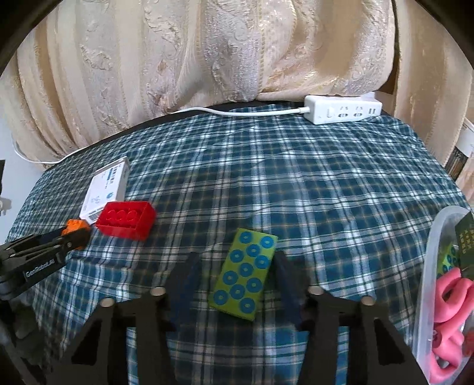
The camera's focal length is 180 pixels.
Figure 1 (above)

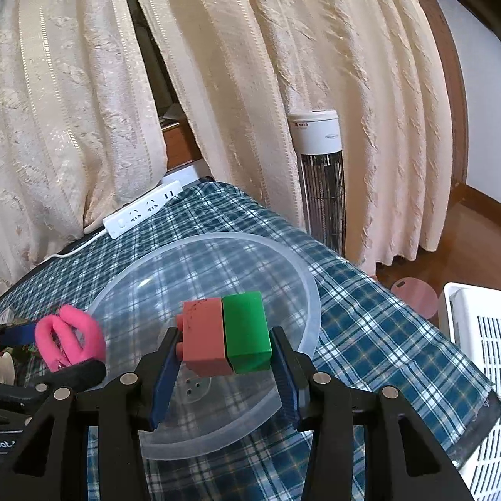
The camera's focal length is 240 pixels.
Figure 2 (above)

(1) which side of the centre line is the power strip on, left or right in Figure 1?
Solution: right
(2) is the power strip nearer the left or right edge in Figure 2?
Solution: left
